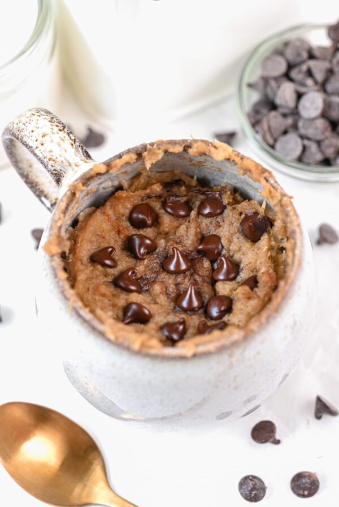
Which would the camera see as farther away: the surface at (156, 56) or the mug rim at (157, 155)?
surface at (156, 56)
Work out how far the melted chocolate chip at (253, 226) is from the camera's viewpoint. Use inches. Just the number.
13.3
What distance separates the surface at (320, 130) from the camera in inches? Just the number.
17.3
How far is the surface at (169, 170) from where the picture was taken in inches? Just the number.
14.0
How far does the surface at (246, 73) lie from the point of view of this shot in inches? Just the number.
17.7
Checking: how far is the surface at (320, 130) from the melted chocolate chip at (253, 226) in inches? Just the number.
4.5
